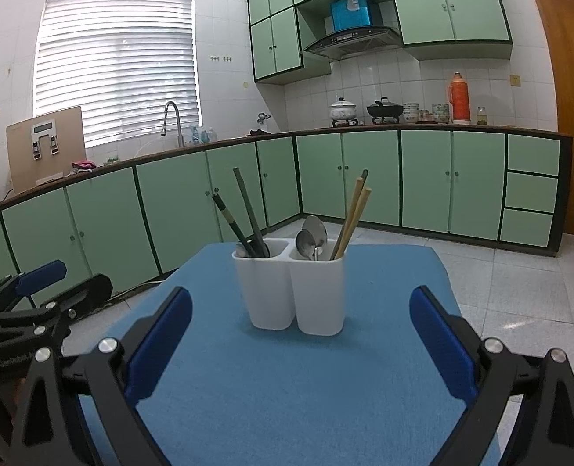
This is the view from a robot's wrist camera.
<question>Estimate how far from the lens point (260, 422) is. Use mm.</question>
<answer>roughly 242 millimeters</answer>
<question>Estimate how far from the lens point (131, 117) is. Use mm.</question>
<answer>roughly 1682 millimeters</answer>
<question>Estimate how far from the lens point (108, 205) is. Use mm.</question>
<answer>roughly 1262 millimeters</answer>
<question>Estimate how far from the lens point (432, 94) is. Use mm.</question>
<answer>roughly 1759 millimeters</answer>
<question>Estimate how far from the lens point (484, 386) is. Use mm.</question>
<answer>roughly 51 millimeters</answer>
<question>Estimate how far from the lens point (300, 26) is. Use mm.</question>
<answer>roughly 1888 millimeters</answer>
